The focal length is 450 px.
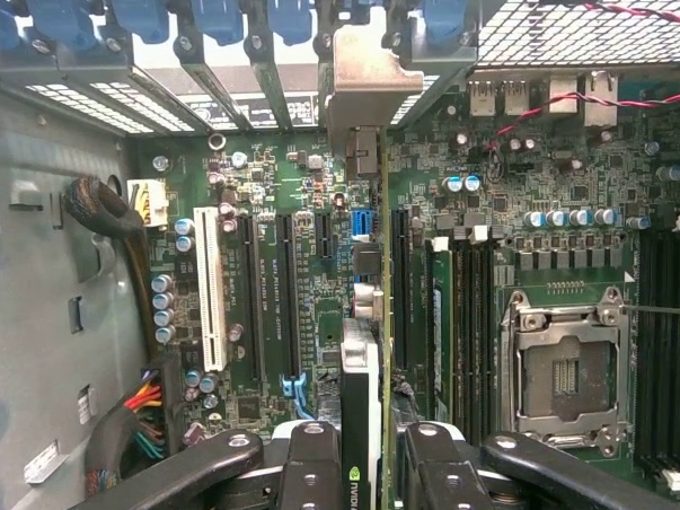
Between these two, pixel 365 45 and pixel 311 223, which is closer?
pixel 365 45

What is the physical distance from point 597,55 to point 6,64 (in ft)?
0.728

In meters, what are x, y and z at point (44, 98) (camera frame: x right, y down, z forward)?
(-0.102, -0.054, 0.152)

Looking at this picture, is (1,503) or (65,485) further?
(65,485)

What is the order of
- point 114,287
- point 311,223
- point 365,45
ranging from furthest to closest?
point 311,223 → point 114,287 → point 365,45

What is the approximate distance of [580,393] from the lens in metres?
0.254

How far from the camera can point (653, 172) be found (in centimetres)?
24.8

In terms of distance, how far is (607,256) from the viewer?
0.807ft

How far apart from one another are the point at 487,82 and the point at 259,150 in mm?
122

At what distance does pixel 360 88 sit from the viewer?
0.435ft

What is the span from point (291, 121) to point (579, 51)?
13.2 cm

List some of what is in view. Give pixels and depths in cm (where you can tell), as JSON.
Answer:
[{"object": "processor socket", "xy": [562, 371], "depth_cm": 25.3}, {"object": "motherboard", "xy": [319, 185], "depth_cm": 23.9}, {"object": "graphics card", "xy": [364, 367]}]

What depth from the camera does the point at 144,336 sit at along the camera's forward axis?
9.52 inches

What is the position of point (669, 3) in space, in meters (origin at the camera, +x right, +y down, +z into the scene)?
(0.108, -0.082, 0.145)

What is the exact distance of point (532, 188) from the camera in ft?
0.804

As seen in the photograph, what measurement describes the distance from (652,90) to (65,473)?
33.2 centimetres

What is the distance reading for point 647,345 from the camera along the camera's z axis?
0.253 meters

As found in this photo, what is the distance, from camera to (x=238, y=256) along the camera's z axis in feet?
0.789
